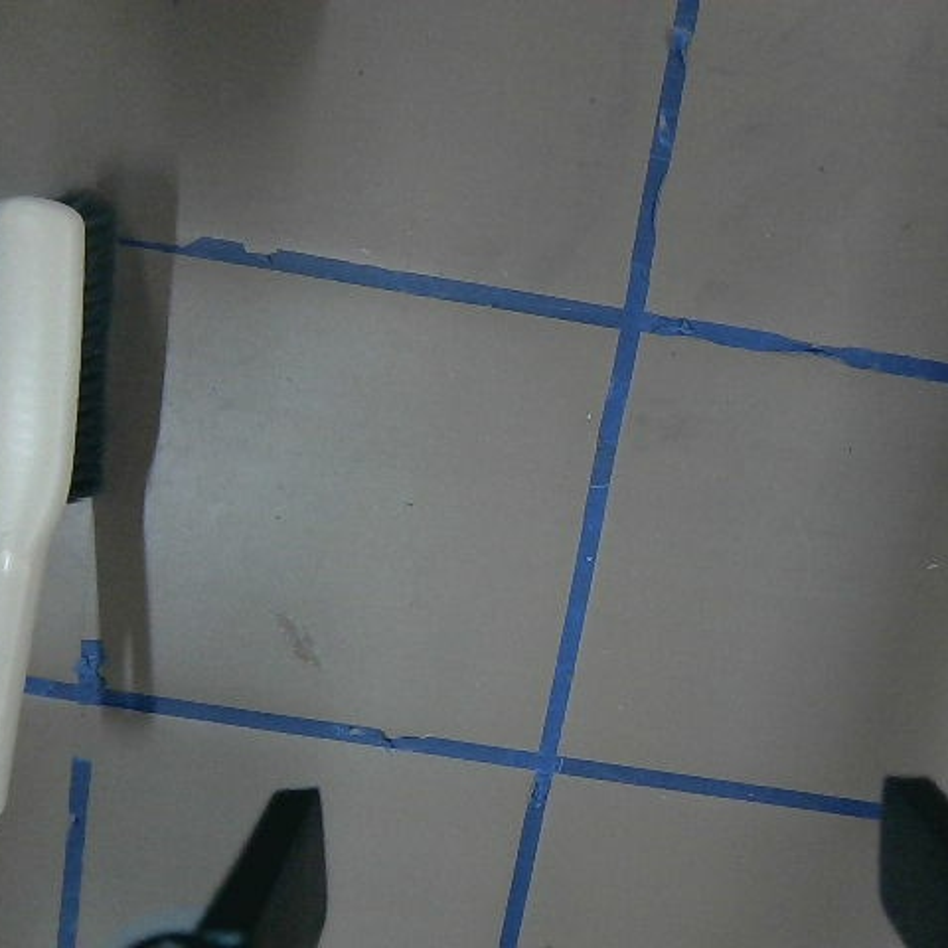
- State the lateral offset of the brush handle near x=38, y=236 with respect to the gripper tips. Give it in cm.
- Left 22.2 cm
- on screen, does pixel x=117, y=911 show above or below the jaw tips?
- Below
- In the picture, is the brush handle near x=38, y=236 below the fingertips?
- No
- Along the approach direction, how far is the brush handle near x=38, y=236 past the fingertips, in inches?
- 9.7 in
